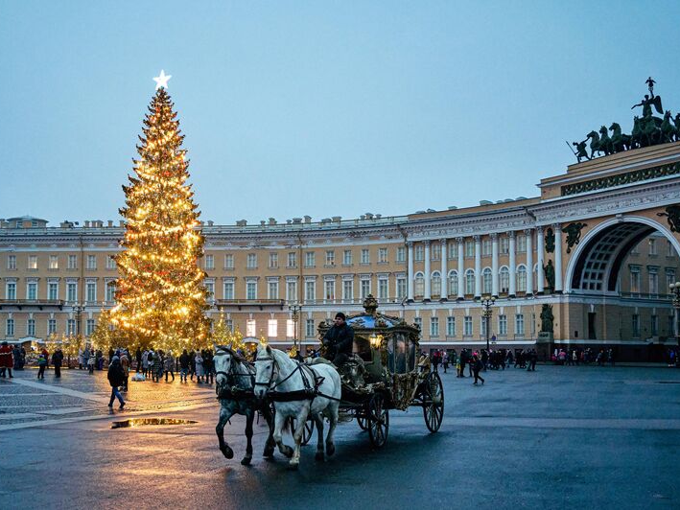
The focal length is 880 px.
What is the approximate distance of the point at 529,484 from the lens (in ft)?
37.9

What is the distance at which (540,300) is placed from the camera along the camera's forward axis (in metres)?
72.7

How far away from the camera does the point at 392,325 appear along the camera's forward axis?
17002 millimetres

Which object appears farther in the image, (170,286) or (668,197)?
(668,197)

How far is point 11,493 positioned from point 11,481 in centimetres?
93

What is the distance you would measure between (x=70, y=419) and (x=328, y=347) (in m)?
8.89

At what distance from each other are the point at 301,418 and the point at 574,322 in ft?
198

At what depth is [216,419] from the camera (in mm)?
21728

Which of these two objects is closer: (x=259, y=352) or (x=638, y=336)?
(x=259, y=352)

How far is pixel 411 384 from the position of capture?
17.0 meters

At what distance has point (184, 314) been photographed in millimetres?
46076

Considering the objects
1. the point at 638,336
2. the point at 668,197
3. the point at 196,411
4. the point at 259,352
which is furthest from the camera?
the point at 638,336

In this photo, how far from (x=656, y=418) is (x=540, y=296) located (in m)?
52.3

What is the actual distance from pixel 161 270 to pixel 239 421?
2494 centimetres

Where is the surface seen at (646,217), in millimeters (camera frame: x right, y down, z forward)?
(22328, -2755, 63799)

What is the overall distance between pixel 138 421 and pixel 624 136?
5363 cm

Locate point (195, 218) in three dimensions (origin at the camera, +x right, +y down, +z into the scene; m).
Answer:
(-7.76, -1.98, 46.95)

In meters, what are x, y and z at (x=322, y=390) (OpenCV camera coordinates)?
(-0.28, 2.17, 13.99)

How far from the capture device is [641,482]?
11704mm

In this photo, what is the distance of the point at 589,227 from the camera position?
226ft

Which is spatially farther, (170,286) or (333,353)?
(170,286)

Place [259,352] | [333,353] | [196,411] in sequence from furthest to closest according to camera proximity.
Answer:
[196,411]
[333,353]
[259,352]

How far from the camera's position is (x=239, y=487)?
11.4 metres
